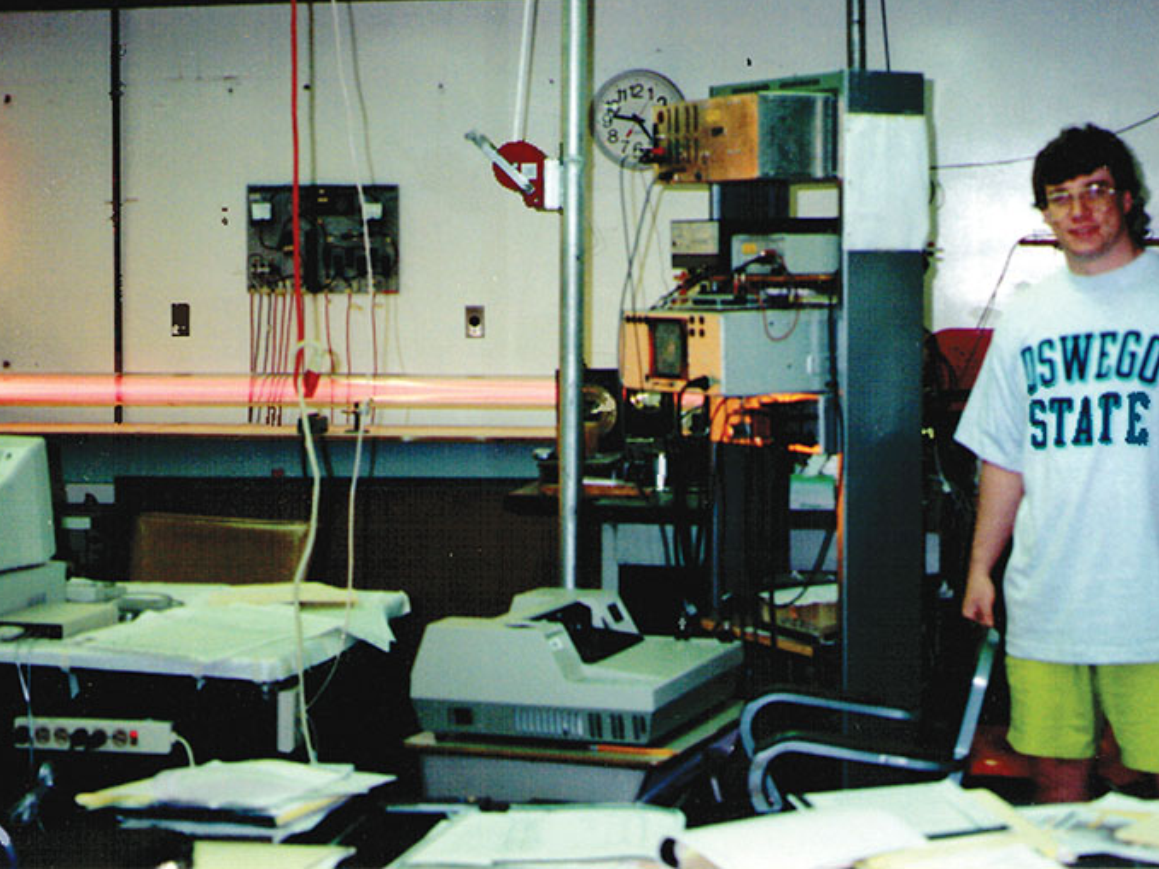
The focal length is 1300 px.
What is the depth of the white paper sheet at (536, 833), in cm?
158.9
